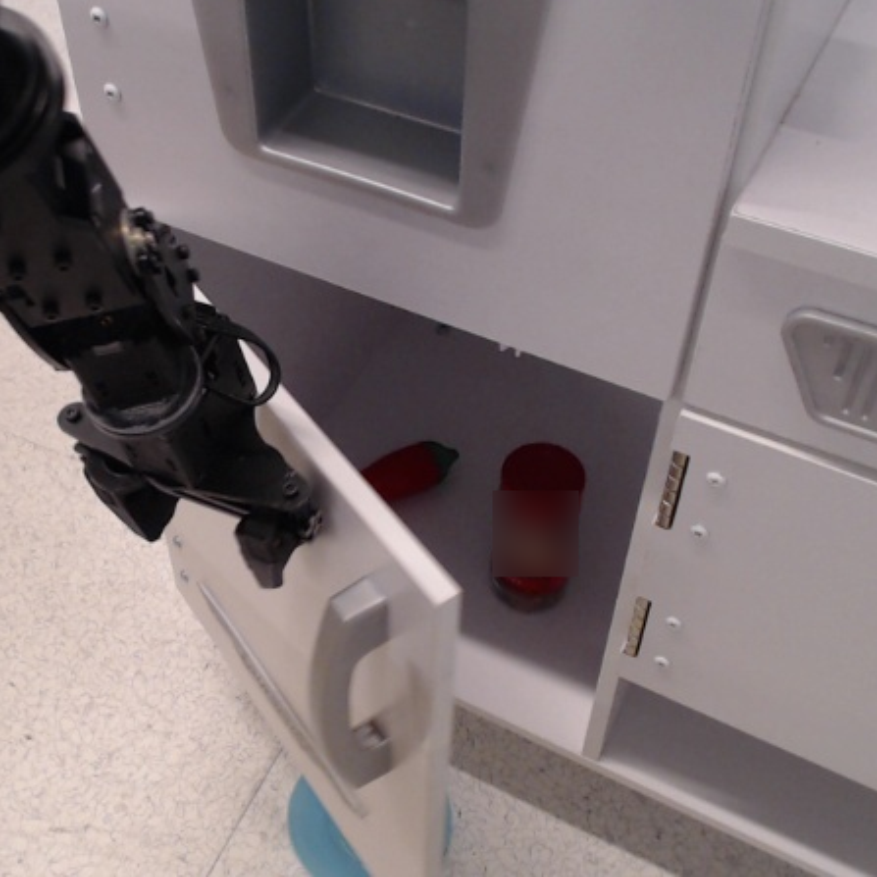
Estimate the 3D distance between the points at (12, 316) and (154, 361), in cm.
4.5
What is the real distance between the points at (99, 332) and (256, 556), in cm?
11.4
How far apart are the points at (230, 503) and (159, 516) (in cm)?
6.0
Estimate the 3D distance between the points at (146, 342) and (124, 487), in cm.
10.7
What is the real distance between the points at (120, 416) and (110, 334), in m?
0.035
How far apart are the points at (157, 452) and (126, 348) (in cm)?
5.6
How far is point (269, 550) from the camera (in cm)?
42.0
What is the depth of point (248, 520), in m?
0.418
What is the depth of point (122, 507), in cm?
45.3
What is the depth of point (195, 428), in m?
0.396
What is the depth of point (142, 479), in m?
0.447
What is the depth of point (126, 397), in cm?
37.2
